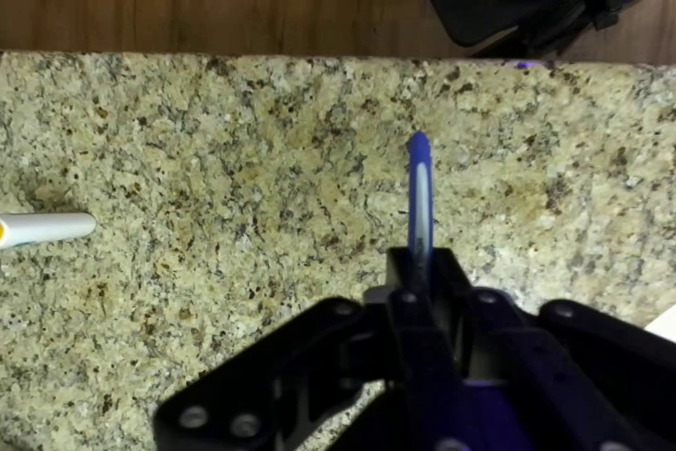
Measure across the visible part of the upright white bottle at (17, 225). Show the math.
Physical size ~ 2.1 cm
Opposite edges: (16, 214), (19, 245)
Size in the image = sqrt((19 - 16)**2 + (245 - 214)**2) = 31 px
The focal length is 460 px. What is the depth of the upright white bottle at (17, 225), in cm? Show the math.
Distance from the camera = focal length * physical size / size in the image = 460 * 2.1 / 31 = 31.2 cm
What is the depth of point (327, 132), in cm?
34.3
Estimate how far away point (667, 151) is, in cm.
30.1
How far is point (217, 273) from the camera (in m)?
0.37
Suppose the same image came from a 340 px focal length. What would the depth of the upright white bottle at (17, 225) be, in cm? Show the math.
Distance from the camera = focal length * physical size / size in the image = 340 * 2.1 / 31 = 23.0 cm
